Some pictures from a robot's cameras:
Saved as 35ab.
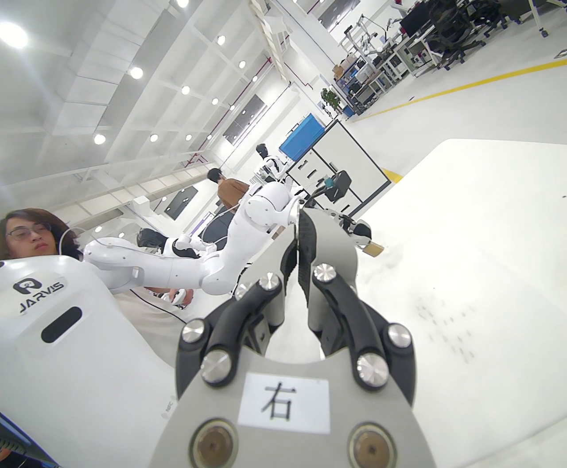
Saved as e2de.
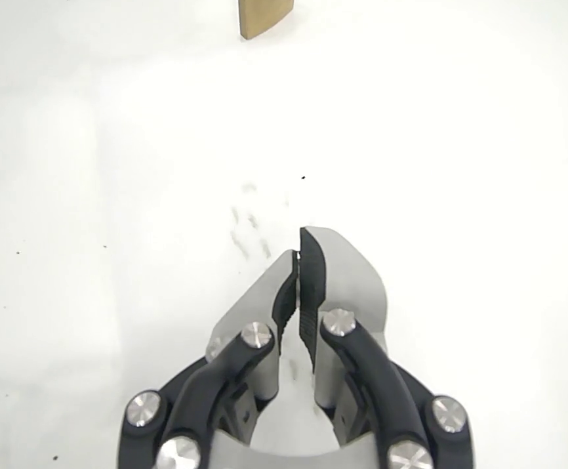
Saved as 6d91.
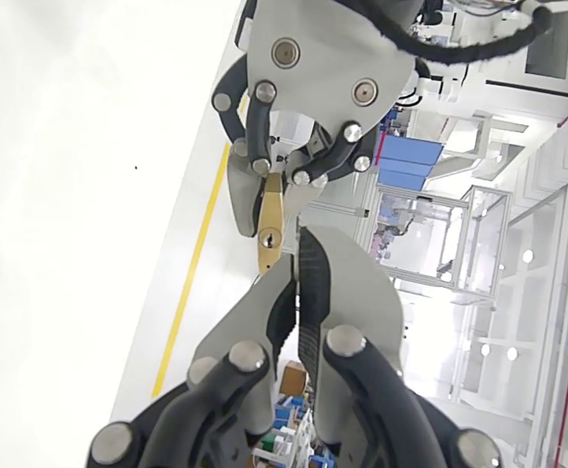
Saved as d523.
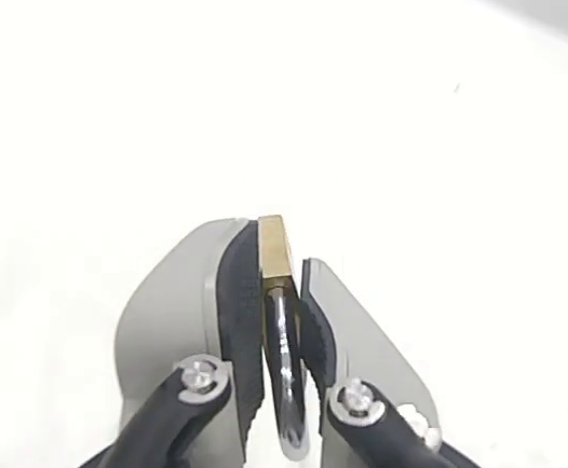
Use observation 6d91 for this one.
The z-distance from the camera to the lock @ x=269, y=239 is 0.2 meters.
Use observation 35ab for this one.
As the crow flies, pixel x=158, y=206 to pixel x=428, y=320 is 7.0 meters.
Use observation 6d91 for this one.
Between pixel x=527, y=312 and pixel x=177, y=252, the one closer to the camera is pixel x=177, y=252.
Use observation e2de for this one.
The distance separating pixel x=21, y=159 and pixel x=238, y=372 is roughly 0.2 meters.
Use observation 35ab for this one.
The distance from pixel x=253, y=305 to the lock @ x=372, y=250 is 0.4 meters.
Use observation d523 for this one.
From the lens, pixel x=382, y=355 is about 0.1 meters away.
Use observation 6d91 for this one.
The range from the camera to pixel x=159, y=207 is 0.5 meters.
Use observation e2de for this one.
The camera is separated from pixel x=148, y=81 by 0.2 meters.
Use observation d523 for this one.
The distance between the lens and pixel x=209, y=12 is 0.3 meters.
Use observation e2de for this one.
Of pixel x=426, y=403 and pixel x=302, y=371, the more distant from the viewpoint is pixel x=302, y=371.
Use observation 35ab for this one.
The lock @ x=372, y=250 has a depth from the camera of 0.5 meters.
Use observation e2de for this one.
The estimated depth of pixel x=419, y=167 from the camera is 0.2 meters.
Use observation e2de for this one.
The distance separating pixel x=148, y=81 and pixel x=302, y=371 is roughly 0.2 meters.
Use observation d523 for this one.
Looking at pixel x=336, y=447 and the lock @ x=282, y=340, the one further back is the lock @ x=282, y=340.
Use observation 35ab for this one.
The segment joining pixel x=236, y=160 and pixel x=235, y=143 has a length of 0.5 meters.
